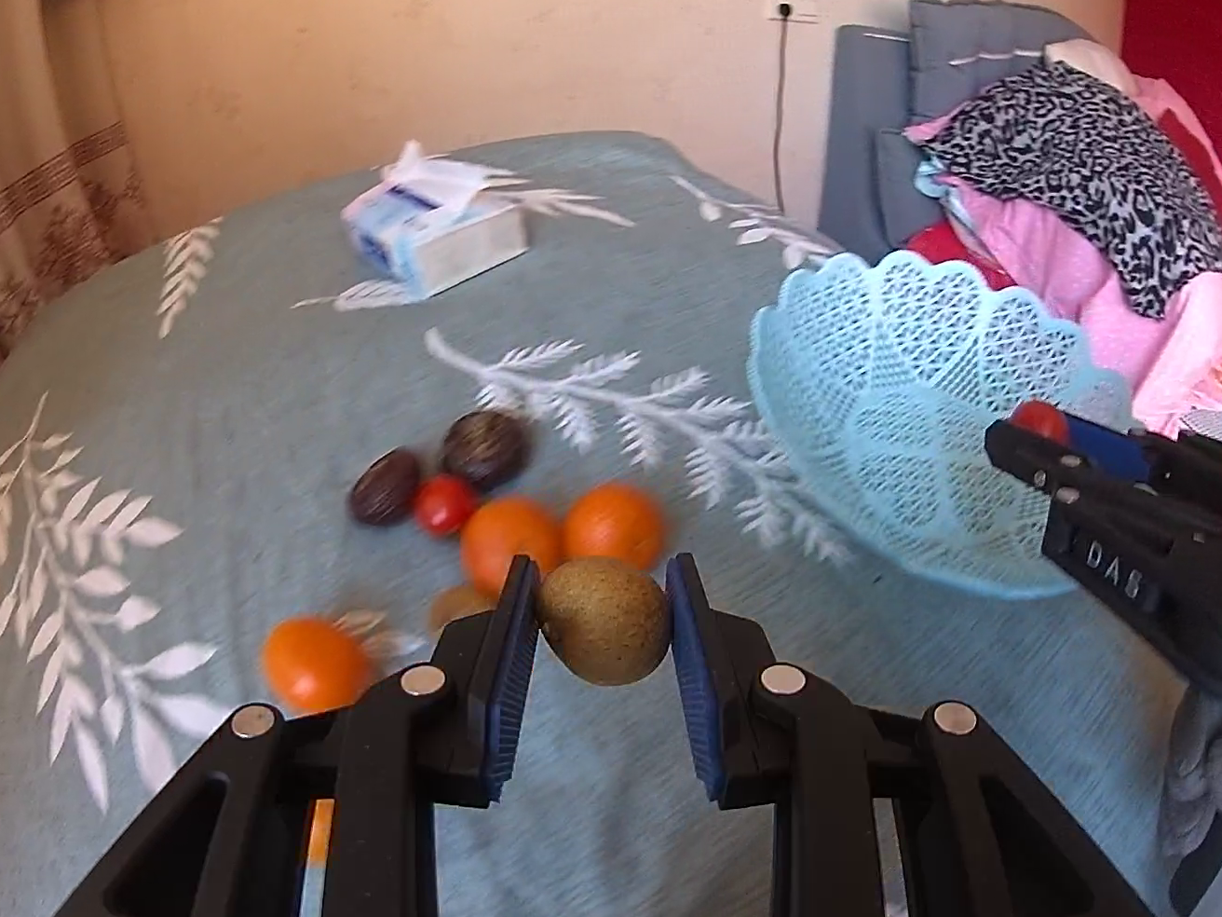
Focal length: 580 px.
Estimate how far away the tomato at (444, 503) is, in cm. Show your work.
Actual size: about 2.7 cm
Endpoints: (421, 526), (465, 483)
Apparent size = sqrt((465 - 421)^2 + (526 - 483)^2) = 62 px
Distance = focal length * actual size / apparent size = 580 * 2.7 / 62 = 25.3 cm
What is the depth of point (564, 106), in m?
1.110
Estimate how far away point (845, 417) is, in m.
0.284
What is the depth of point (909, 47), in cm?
114.6
